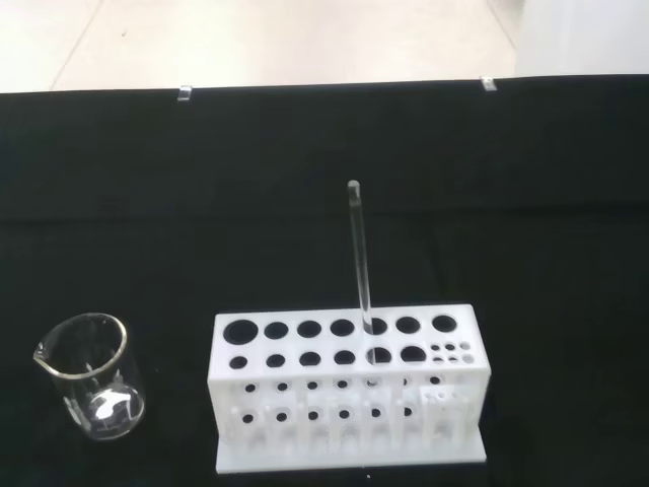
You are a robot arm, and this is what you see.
the point at (412, 41) to the rod at (360, 271) dist (millimetres) = 2231
which nearer the rack at (344, 390) vs the point at (594, 41) = rack at (344, 390)
farther from lens, the rod at (360, 271) or the point at (184, 116) = point at (184, 116)
Euclidean distance the point at (412, 68) to the rack at (344, 390) (millimetres) = 2001
distance between the point at (85, 67) and the point at (18, 399) (millimetres) = 2027
the point at (184, 116) → the point at (147, 189) length (millimetres) = 190
